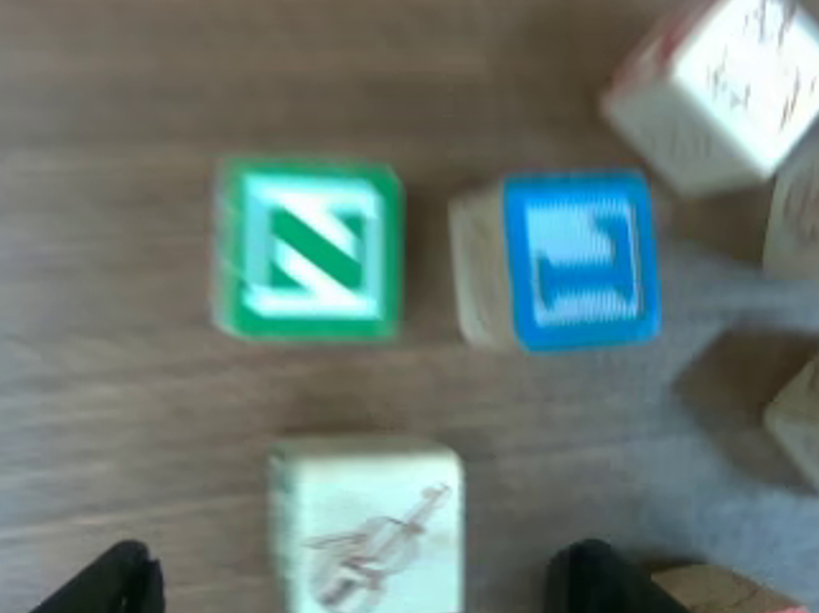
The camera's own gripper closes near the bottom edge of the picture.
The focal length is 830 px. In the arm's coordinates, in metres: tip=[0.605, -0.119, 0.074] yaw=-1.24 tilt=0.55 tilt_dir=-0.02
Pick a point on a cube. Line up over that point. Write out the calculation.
Cube: at (718, 95)
Where the gripper would land: (301, 499)
Gap right in the image: about 0.082 m
Gap up in the image: about 0.079 m
Image right, in the arm's axes = (cos(yaw), sin(yaw)) = (cos(-1.24), sin(-1.24)) = (0.325, -0.946)
Image up, in the arm's axes = (-sin(yaw), cos(yaw)) = (0.946, 0.325)
Move = gap right * image right + gap up * image up = 0.082 * (0.325, -0.946) + 0.079 * (0.946, 0.325) = (0.101, -0.052) m
New position = tip + move = (0.605, -0.119) + (0.101, -0.052) = (0.706, -0.171) m
Distance to move = sqrt(0.101^2 + (-0.052)^2) = 0.114 m
Lined up already (within 0.02 m)? 0.114 >= 0.02, so no
